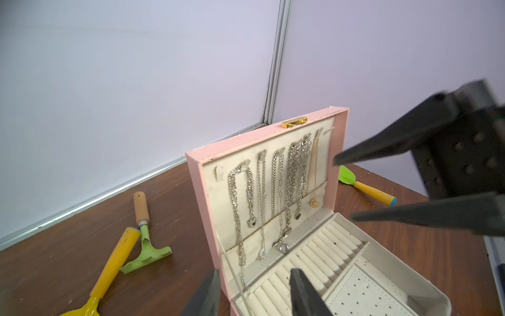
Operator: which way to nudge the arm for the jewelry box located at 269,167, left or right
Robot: right
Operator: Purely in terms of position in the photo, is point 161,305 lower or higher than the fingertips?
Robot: lower
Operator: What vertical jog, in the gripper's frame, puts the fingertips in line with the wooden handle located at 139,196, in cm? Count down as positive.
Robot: +14.2
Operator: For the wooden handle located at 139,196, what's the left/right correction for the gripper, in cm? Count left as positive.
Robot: +25.1
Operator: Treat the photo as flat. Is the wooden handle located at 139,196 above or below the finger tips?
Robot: above
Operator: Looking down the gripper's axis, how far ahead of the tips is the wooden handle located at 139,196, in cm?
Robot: 26.1
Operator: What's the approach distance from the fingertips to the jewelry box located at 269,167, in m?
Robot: 0.142
